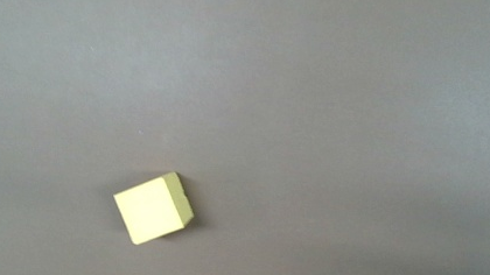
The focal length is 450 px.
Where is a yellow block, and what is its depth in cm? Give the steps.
Position in the image: (154, 209)
Edges: (124, 221), (185, 196)
Size in pixels = √((185 − 124)² + (221 − 196)²) = 66 px
Actual size ≈ 7.3 cm
Depth = focal length × actual size / size in pixels = 450 × 7.3 / 66 = 49.8 cm
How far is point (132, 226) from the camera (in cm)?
49.4
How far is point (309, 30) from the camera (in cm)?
51.1
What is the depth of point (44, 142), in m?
0.562
